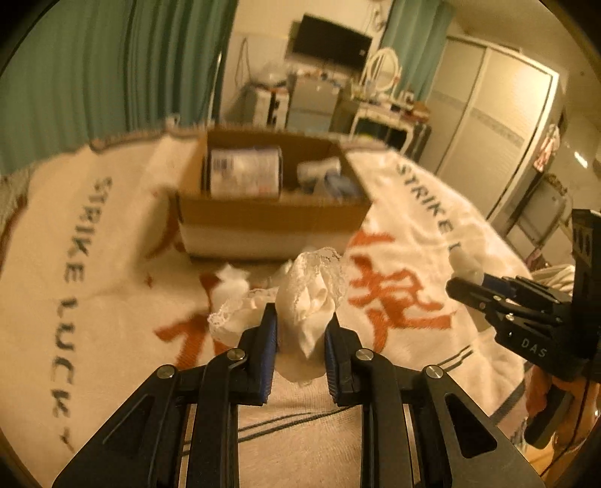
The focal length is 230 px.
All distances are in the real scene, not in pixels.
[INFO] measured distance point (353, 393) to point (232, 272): 0.232 m
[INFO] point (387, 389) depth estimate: 0.060 m
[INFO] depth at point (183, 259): 0.271 m
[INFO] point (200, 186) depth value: 0.301 m
